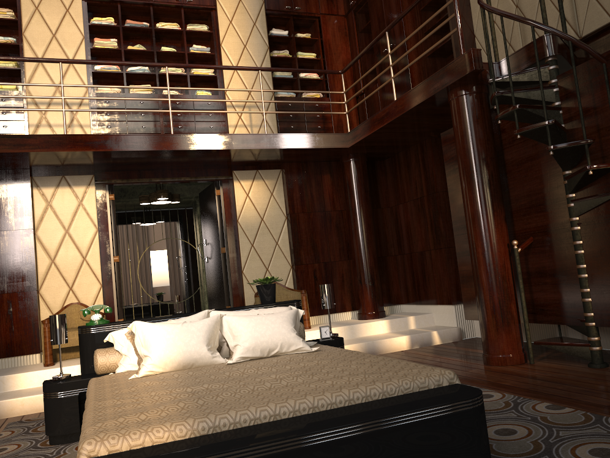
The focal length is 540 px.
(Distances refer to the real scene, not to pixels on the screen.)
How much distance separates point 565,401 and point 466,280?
211 centimetres

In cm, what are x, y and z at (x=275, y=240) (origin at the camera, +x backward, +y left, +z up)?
(-638, 35, -14)

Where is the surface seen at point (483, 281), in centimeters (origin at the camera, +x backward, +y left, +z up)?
(-422, -139, -40)

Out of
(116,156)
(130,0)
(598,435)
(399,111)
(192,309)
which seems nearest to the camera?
(598,435)

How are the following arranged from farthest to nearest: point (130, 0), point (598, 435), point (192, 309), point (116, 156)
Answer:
point (192, 309) > point (130, 0) > point (116, 156) > point (598, 435)

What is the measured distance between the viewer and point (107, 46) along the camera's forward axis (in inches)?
241

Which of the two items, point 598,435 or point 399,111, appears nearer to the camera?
point 598,435

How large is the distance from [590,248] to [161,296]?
5.69m

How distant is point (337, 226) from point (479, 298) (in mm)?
2569

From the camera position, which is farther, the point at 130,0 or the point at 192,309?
the point at 192,309

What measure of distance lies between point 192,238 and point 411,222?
3298 millimetres

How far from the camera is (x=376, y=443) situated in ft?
5.93

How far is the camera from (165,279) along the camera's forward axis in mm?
7740

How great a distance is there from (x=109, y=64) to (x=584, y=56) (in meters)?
4.26

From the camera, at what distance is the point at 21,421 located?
3973mm

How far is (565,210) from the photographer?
3.90 meters

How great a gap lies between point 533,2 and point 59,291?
5249 mm

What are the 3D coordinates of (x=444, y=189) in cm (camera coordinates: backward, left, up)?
(-591, -152, 43)

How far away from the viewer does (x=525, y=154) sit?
422 centimetres

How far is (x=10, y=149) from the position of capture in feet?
15.9

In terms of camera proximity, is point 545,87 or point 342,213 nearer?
point 545,87

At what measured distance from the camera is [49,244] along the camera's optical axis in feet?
18.1

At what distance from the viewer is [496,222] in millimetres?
4206
